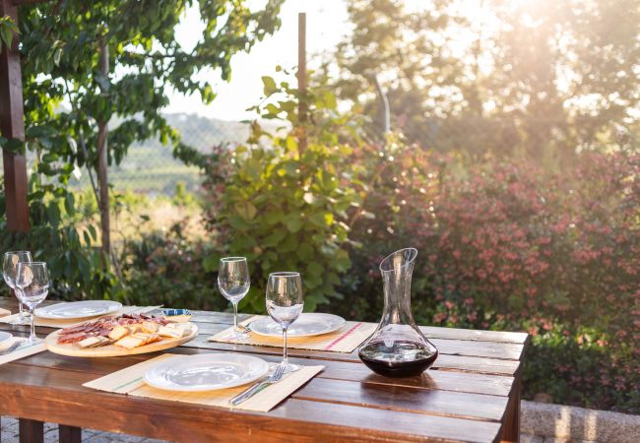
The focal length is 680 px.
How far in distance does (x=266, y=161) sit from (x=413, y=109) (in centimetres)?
753

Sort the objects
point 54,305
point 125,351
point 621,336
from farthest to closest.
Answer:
point 621,336 > point 54,305 > point 125,351

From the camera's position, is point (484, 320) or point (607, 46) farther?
point (607, 46)

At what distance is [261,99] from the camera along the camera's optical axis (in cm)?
300

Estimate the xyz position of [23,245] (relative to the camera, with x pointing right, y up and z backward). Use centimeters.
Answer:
(-134, -11, -306)

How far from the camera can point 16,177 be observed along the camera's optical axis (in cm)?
308

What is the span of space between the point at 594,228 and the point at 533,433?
0.90m

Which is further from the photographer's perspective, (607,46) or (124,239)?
(607,46)

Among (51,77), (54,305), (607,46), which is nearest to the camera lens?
(54,305)

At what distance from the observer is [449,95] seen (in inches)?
410

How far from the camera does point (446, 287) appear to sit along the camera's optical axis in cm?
316

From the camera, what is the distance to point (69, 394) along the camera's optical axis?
1306 mm

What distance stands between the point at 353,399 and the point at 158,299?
2.54 m

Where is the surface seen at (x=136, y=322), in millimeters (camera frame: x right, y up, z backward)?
(-436, -240, -1616)

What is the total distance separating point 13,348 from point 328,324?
77 centimetres

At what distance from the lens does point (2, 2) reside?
2.97 m

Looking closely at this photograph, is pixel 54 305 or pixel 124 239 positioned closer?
pixel 54 305

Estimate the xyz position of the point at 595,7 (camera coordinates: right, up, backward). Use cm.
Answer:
(340, 265, -841)

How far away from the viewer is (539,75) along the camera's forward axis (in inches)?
359

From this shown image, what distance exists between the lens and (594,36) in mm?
8453

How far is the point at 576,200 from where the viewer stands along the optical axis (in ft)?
10.3

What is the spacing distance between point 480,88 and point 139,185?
19.8ft

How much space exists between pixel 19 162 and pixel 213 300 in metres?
1.16
